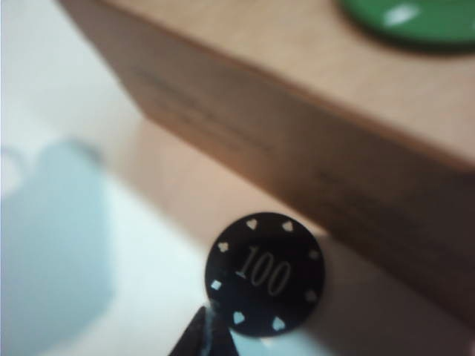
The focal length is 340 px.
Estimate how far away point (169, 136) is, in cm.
13.8
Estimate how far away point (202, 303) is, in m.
0.107
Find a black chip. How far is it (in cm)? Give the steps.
Position in the image: (264, 274)
Edge pixels: (264, 213), (264, 336)
Apparent size = 336 - 213 = 123 px
Real size ≈ 3.7 cm
Distance from the camera = focal length · real size / apparent size = 340 · 3.7 / 123 = 10.2 cm
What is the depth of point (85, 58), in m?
0.173
